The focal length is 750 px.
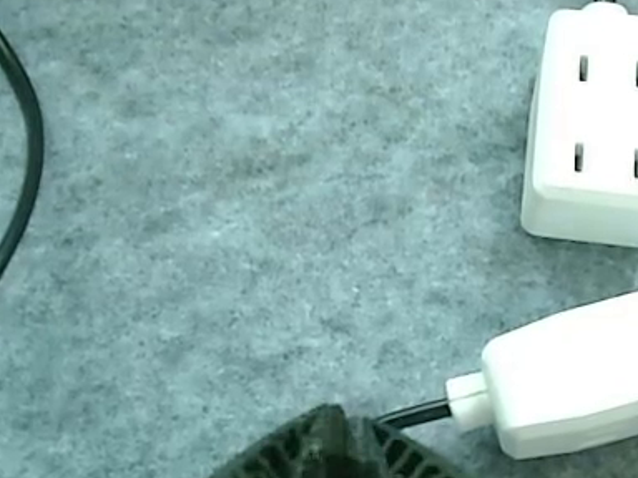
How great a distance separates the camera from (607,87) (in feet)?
0.504

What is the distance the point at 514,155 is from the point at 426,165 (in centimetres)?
2.1

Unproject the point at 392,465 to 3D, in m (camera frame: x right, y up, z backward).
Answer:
(0.011, -0.034, -0.111)

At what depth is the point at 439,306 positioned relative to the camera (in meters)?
0.159

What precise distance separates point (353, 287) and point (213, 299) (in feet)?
0.101

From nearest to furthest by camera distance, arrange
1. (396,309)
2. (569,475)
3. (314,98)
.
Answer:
1. (569,475)
2. (396,309)
3. (314,98)

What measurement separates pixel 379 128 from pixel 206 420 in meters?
0.078

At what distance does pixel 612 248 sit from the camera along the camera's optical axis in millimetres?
159

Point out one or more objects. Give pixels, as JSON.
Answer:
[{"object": "loose black cord", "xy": [32, 145]}]

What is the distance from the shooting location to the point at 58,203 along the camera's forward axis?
7.27 inches

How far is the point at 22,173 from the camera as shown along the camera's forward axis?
0.190m

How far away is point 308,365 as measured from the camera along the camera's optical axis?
15.8 cm

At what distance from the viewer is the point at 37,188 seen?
0.614 feet

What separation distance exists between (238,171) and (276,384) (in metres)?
0.053

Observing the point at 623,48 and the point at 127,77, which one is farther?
the point at 127,77

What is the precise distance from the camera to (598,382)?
12.2 cm

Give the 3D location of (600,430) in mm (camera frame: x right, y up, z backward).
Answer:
(49, -34, -125)

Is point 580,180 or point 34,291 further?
point 34,291
